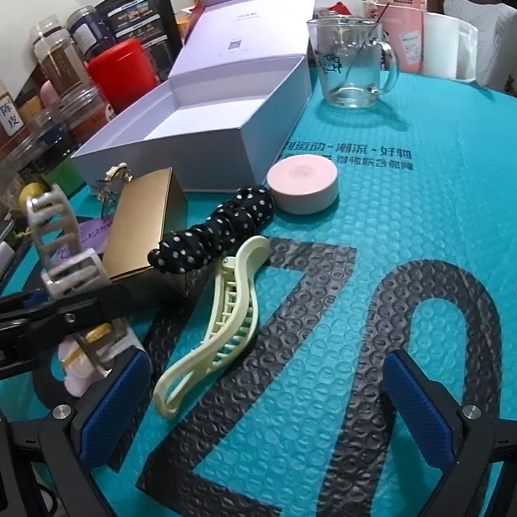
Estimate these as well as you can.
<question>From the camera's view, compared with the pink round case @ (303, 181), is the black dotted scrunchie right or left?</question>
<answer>left</answer>
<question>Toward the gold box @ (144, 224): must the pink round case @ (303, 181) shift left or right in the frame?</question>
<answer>left</answer>
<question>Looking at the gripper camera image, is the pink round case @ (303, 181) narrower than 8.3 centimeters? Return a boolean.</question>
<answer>True</answer>
